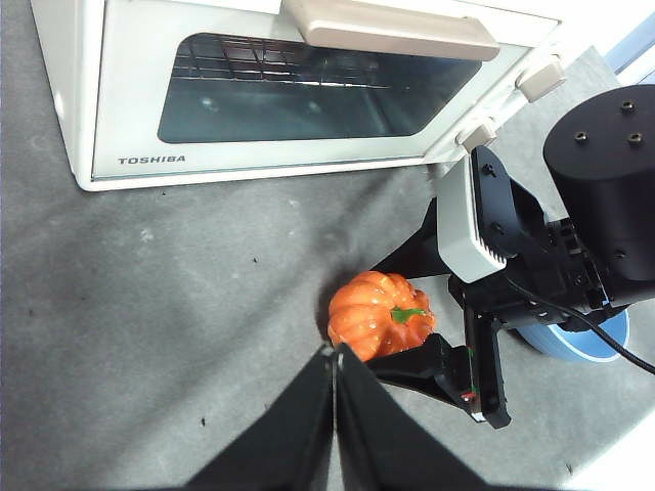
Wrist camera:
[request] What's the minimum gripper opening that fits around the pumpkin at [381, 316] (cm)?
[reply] 7.9 cm
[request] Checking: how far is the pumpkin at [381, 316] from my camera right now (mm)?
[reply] 327 mm
